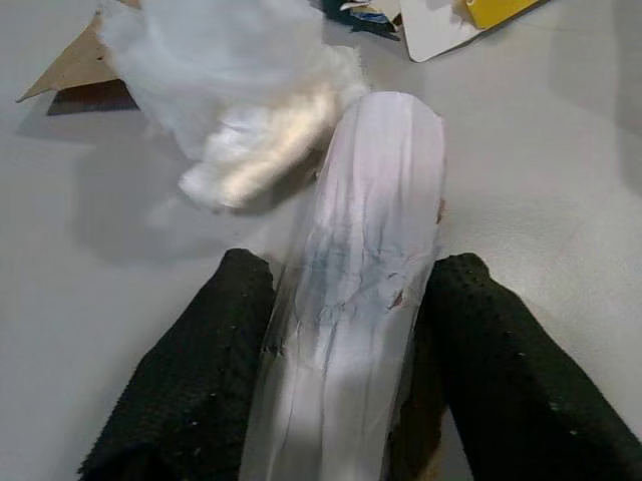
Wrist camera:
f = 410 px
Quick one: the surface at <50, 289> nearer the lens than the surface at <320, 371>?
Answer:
No
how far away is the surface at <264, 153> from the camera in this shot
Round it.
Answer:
Around 10 cm
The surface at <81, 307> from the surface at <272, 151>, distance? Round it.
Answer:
Around 6 cm
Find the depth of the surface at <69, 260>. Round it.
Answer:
Around 11 cm
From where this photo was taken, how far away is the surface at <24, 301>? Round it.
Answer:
Around 10 cm
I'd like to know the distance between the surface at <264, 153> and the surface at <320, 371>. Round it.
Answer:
Around 5 cm
